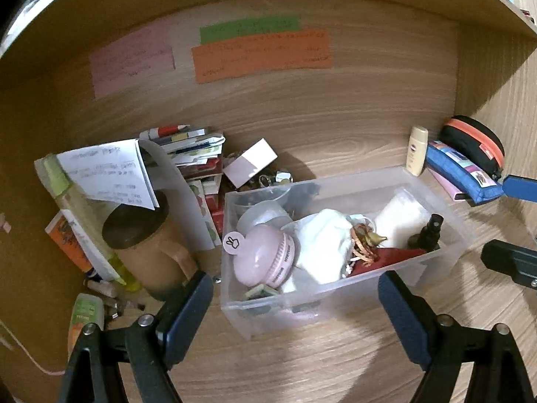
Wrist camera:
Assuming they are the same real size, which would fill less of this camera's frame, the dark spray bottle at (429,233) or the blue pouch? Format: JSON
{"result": "the blue pouch"}
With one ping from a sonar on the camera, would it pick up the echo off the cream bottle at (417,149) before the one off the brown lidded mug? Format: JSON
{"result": "no"}
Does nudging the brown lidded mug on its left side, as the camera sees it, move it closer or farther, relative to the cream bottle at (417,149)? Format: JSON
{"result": "closer"}
